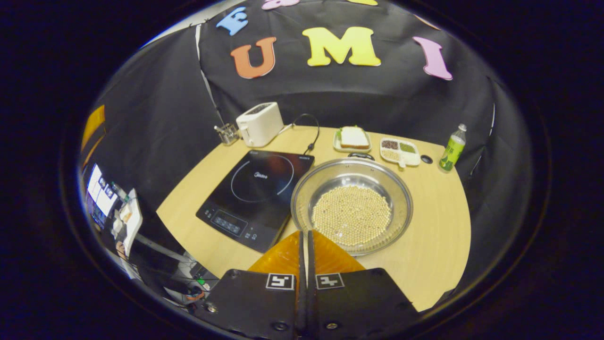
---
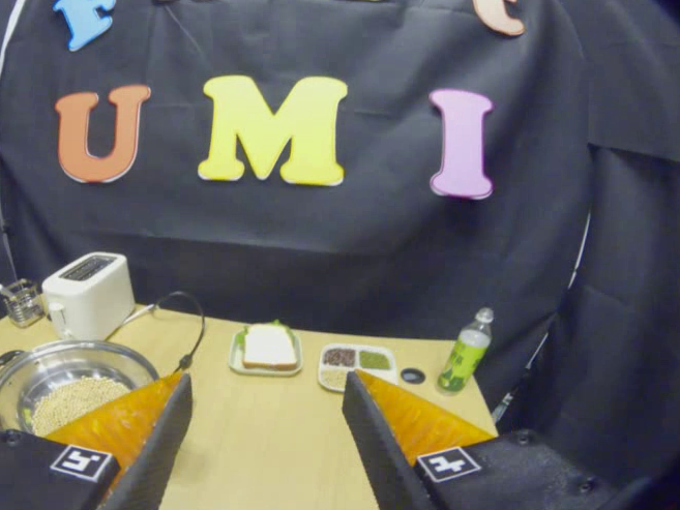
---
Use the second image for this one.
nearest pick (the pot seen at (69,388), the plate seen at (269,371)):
The pot
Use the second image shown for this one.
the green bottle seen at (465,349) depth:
564 mm
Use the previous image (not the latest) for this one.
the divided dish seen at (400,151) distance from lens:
492 mm
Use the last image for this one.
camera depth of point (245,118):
724 mm
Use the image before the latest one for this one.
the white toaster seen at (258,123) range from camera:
563 mm
